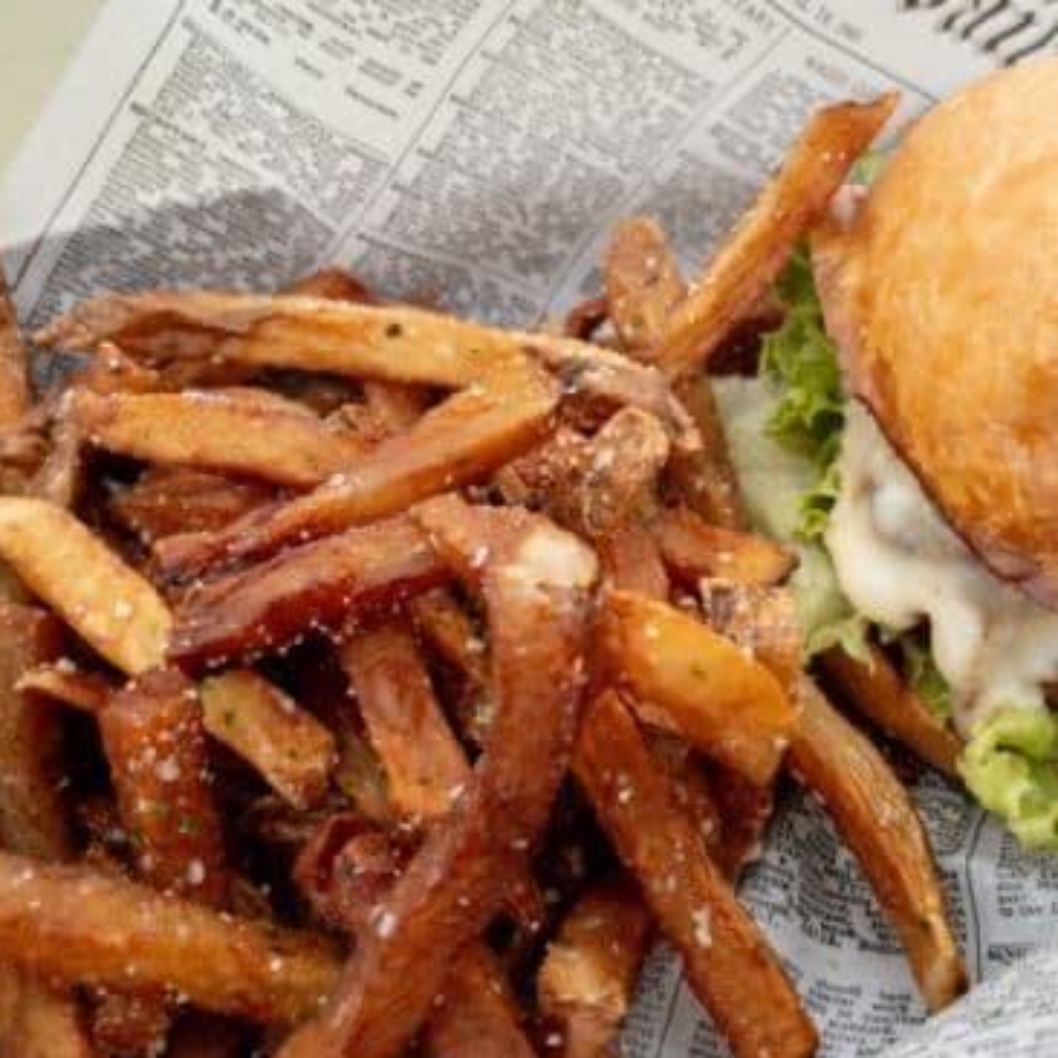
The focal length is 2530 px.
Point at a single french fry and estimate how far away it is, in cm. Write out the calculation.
Pixel: (302, 339)
Opposite edges: (53, 322), (539, 374)
Size in the image = √((539 - 53)² + (374 - 322)²) = 489 px
True size ≈ 6.8 cm
Depth = focal length · true size / size in the image = 2530 · 6.8 / 489 = 35.2 cm
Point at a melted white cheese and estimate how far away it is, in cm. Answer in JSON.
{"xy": [1013, 625], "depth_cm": 35.4}
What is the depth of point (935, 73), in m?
0.410
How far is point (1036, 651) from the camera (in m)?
0.351
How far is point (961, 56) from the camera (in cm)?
41.0
